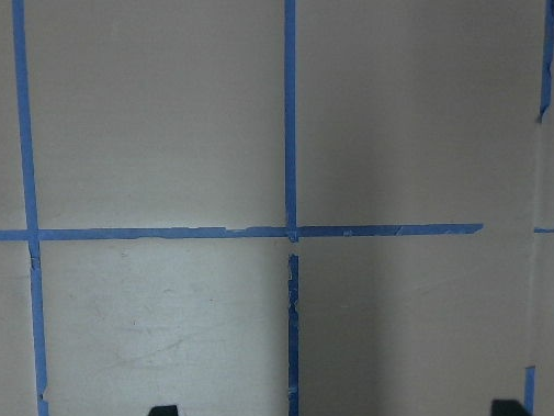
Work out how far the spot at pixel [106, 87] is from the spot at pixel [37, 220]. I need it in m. 0.137 m
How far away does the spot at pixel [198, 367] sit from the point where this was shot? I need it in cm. 48.8 cm
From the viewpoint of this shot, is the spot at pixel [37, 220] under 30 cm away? No
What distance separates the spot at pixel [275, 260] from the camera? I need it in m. 0.484 m
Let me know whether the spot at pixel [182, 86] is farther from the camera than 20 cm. Yes
